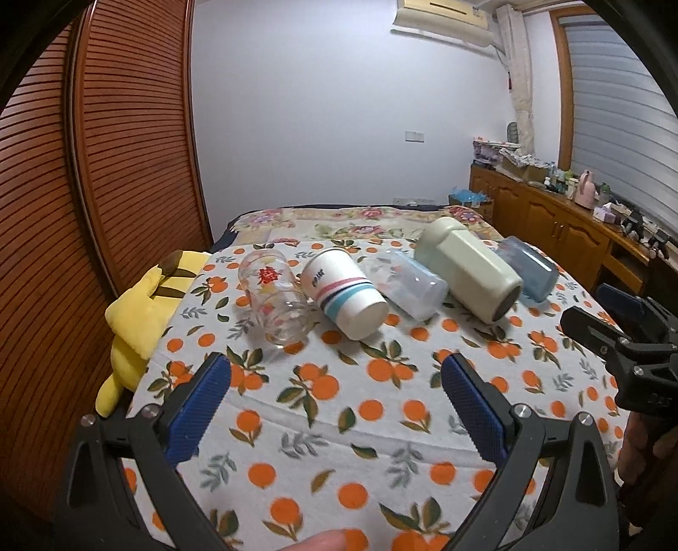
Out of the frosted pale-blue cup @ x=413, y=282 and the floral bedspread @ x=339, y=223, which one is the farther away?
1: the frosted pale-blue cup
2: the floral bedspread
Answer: 2
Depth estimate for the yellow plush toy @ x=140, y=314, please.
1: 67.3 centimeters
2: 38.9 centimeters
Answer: 2
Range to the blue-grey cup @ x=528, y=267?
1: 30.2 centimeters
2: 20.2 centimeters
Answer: 1
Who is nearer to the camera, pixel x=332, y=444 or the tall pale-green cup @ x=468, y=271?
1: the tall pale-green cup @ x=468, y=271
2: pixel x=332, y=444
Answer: 2
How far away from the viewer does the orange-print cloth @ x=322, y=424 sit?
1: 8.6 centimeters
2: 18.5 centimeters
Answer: 2
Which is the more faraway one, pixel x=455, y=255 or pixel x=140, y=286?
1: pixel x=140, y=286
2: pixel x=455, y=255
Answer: 1
